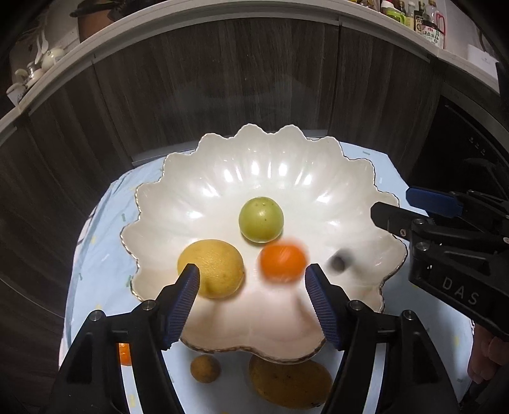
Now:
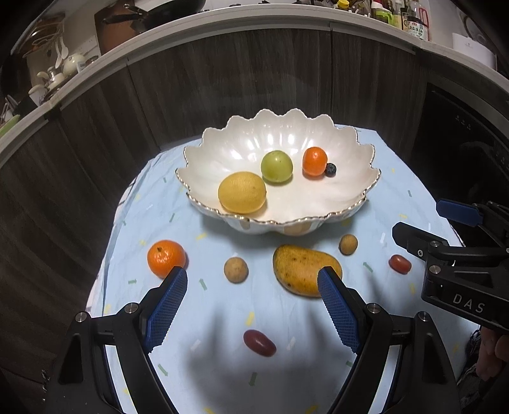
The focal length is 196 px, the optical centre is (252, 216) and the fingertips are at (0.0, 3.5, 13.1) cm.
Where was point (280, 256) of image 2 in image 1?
[258, 369]
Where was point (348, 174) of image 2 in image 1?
[355, 229]
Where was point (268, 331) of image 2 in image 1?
out of view
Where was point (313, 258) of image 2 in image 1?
[299, 378]
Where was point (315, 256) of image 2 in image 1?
[302, 375]
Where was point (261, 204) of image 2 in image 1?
[236, 288]
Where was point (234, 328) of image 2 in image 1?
out of view
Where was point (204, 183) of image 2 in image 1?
[162, 242]
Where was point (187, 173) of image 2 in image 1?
[137, 231]
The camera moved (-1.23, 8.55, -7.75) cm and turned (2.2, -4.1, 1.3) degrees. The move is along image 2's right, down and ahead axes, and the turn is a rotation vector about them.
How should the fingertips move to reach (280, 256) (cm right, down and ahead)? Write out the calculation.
In image 1: (258, 369)
Lens distortion: too large to triangulate
Depth: about 19.2 cm
Right of the camera: about 2.9 cm
Down from the camera: about 4.0 cm
From the fingertips = (right, down, depth) - fingertips = (2.9, 4.0, 19.2) - (0.0, 3.5, 13.1) = (2.9, 0.5, 6.1) cm
If I closed now, would that point be between the fingertips? no
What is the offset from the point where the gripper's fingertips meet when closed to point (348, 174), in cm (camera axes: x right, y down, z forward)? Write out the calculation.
In image 1: (355, 229)
Lens distortion: too large to triangulate
Depth: about 26.9 cm
Right of the camera: about 14.8 cm
Down from the camera: about -6.5 cm
From the fingertips = (right, down, depth) - fingertips = (14.8, -6.5, 26.9) - (0.0, 3.5, 13.1) = (14.8, -10.0, 13.8) cm
If I closed now, would that point be between the fingertips? no
